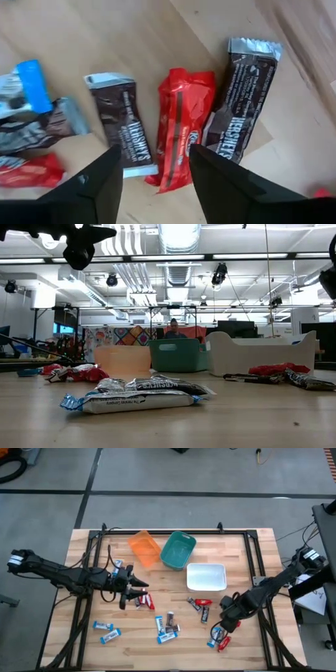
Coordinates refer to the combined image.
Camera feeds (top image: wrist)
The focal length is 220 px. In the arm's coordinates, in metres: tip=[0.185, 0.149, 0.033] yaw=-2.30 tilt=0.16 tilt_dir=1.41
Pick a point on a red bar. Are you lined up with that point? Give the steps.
Red bar: pixel (179, 126)
Going straight down, the gripper lands at: (163, 132)
Gap right in the image: about 0.009 m
Gap up in the image: about 0.004 m
Image right, in the arm's axes = (cos(yaw), sin(yaw)) = (cos(-2.30), sin(-2.30)) = (-0.666, -0.746)
Image up, in the arm's axes = (-sin(yaw), cos(yaw)) = (0.746, -0.666)
Move = gap right * image right + gap up * image up = 0.009 * (-0.666, -0.746) + 0.004 * (0.746, -0.666) = (-0.003, -0.009) m
Goal = tip + move = (0.185, 0.149) + (-0.003, -0.009) = (0.182, 0.140) m
Distance to move = sqrt((-0.003)^2 + (-0.009)^2) = 0.009 m
Lined up (within 0.02 m)? 0.009 < 0.02, so yes
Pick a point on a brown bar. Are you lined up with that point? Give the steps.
Brown bar: pixel (126, 133)
Going straight down, the gripper lands at: (163, 132)
Gap right in the image: about -0.024 m
Gap up in the image: about -0.007 m
Image right, in the arm's axes = (cos(yaw), sin(yaw)) = (cos(-2.30), sin(-2.30)) = (-0.666, -0.746)
Image up, in the arm's axes = (-sin(yaw), cos(yaw)) = (0.746, -0.666)
Move = gap right * image right + gap up * image up = -0.024 * (-0.666, -0.746) + (-0.007) * (0.746, -0.666) = (0.011, 0.023) m
Goal = tip + move = (0.185, 0.149) + (0.011, 0.023) = (0.196, 0.172) m
Distance to move = sqrt(0.011^2 + 0.023^2) = 0.025 m
Lined up (within 0.02 m)? 0.025 >= 0.02, so no
